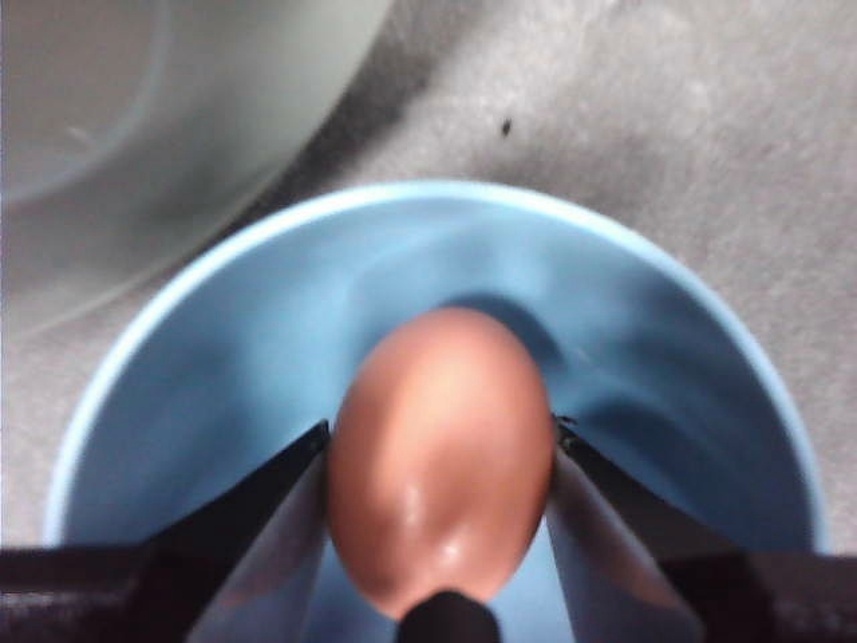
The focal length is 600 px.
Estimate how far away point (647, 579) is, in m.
0.080
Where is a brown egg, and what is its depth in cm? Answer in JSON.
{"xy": [442, 452], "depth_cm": 10.1}
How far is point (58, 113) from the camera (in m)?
0.144
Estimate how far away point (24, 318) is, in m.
0.110
